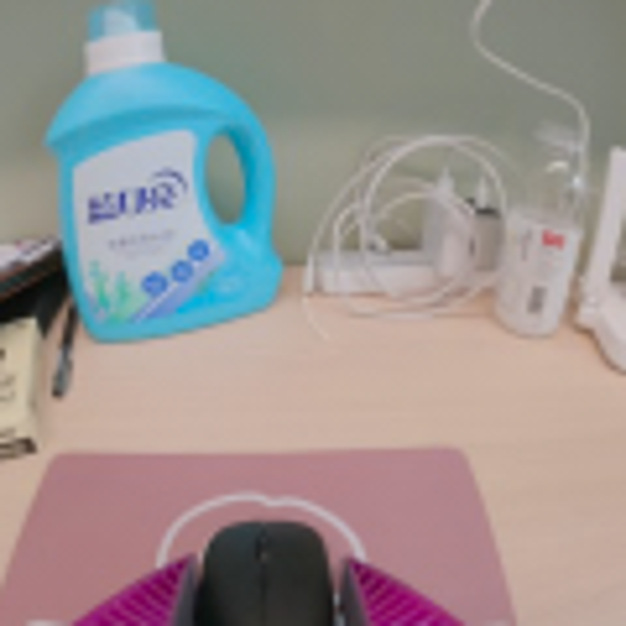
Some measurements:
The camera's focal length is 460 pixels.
Operator: Where along the depth axis is the point at (117, 169), counting from the camera? (in millimeters)
Robot: 295 millimetres
Operator: Say the depth of the point at (331, 388). (in millimeters)
Robot: 313 millimetres
Operator: How far away does the point at (576, 560) sit from the point where this was shot? (in millimeters)
Robot: 190 millimetres
Operator: closer one? the point at (341, 555) / the point at (153, 148)
Robot: The point at (341, 555)
Operator: Depth estimate for the point at (216, 320), please. (in millimeters)
Robot: 381 millimetres
Operator: Please report the distance between the lens and the point at (560, 101). (in millimeters)
Robot: 397 millimetres
Operator: What distance separates the point at (153, 148) from the point at (117, 169)? (in millimeters)
Robot: 30 millimetres
Operator: How much is the distance from the point at (560, 101) to the point at (216, 320)? (in millimeters)
Robot: 429 millimetres
